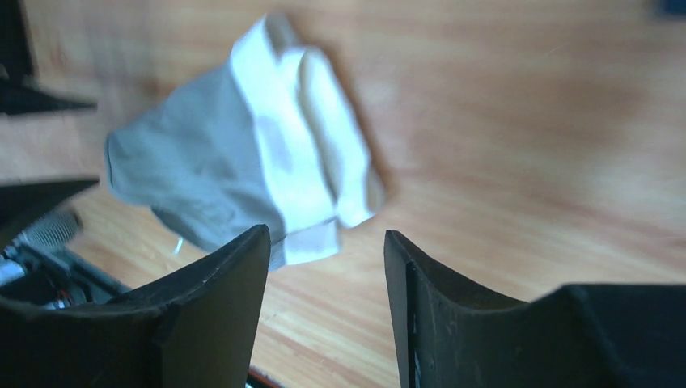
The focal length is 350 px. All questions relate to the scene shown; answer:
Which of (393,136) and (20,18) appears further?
(20,18)

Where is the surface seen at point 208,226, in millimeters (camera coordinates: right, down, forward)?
(-114, 30, 302)

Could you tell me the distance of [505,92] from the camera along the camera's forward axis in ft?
0.539

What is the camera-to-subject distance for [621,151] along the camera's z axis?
150 mm

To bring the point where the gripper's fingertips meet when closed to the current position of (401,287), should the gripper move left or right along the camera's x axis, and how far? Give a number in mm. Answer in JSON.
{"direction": "right", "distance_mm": 25}

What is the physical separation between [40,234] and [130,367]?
0.481 meters

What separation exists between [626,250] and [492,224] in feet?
0.195

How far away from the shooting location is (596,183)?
15.9 centimetres

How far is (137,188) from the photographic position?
0.299m

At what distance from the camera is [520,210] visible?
179 millimetres

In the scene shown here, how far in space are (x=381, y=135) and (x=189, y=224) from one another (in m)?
0.202

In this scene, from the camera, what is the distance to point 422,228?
21.0 cm

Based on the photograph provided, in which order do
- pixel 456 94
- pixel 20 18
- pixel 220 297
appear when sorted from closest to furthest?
pixel 220 297, pixel 456 94, pixel 20 18

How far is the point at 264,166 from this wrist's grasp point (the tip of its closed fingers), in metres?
0.084

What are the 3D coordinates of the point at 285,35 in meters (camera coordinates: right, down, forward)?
(-0.031, -0.090, 0.198)

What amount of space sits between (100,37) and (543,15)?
0.334 metres

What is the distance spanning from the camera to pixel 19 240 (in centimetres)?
56.4

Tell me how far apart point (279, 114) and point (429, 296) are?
0.158 meters

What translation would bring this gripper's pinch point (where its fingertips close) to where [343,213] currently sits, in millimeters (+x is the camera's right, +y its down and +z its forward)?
(8, -4, 68)

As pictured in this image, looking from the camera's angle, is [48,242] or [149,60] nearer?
[149,60]

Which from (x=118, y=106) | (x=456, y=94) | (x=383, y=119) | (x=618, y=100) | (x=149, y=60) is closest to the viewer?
(x=618, y=100)

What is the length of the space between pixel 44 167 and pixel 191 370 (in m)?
0.511

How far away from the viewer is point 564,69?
15.0 cm

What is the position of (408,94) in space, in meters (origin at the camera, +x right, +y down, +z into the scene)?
(0.037, -0.052, 0.187)

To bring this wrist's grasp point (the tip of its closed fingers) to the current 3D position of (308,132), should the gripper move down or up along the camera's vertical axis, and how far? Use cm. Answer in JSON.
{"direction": "up", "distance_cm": 5.2}

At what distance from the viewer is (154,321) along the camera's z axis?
6.0cm

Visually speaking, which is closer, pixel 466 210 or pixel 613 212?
pixel 613 212
